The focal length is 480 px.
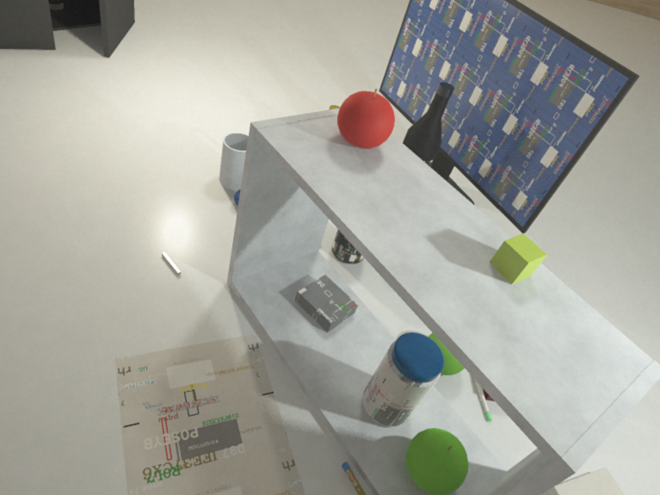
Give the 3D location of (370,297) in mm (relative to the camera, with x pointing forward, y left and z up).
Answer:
(901, -76, -94)

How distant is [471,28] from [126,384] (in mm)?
929

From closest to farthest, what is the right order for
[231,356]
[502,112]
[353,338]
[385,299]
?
1. [231,356]
2. [353,338]
3. [385,299]
4. [502,112]

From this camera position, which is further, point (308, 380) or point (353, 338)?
point (353, 338)

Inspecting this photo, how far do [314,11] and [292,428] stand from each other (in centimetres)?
169.0

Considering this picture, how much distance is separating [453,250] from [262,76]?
1.06 m

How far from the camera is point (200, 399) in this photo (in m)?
0.69

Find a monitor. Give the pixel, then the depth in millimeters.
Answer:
(502,93), 964 millimeters

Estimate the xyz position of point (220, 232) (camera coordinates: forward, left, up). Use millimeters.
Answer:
(924, 211, 30)

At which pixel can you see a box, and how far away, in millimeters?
(326,303), 812 millimeters

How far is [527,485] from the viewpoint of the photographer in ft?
1.40

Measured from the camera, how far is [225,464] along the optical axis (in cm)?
63.1

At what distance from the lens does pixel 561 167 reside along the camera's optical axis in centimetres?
88.7

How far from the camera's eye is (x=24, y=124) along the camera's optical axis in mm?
1003

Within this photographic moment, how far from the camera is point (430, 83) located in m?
1.13

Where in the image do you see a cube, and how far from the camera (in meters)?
[518,258], 0.509 meters

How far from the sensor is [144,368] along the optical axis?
696mm

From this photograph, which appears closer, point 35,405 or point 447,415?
point 35,405

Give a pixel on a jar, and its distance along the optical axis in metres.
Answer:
(403, 379), 0.625 metres

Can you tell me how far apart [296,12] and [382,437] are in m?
1.65

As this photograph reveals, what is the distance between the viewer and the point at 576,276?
3.610ft
